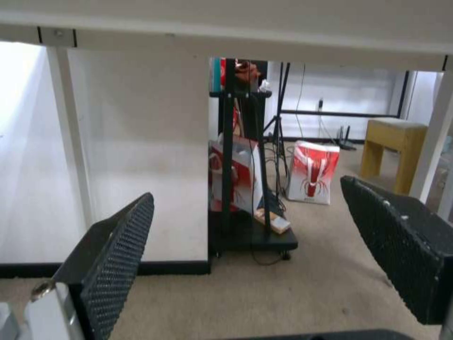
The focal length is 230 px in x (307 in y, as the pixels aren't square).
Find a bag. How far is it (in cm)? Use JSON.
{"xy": [314, 163], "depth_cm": 149.6}
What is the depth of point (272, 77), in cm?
273.4
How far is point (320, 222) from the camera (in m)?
1.376
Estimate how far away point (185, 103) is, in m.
0.797
